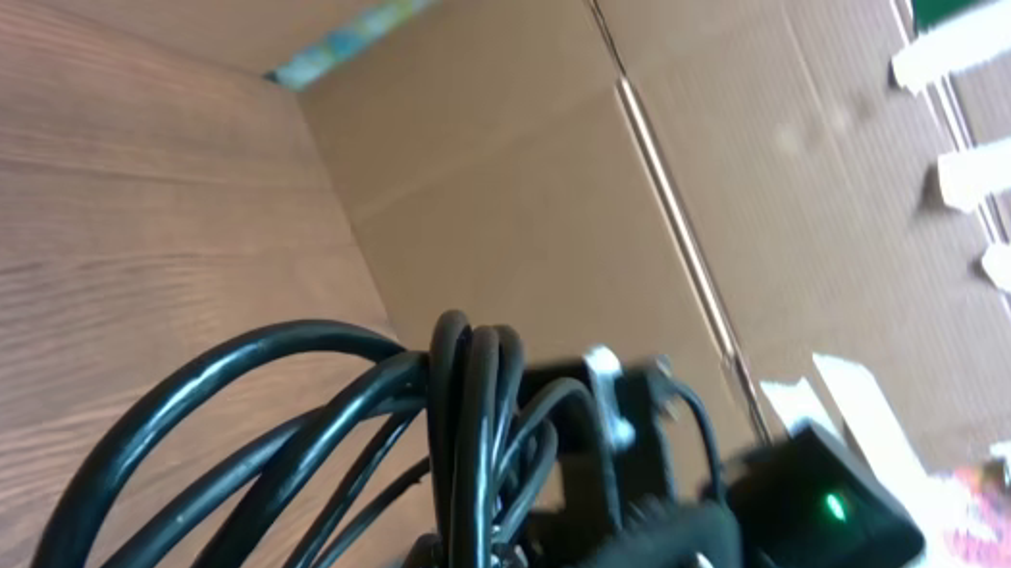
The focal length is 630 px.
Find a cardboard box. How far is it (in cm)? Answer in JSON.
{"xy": [630, 172], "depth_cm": 80.6}
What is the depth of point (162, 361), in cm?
56.3
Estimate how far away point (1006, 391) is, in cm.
71.1
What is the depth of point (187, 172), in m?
0.677
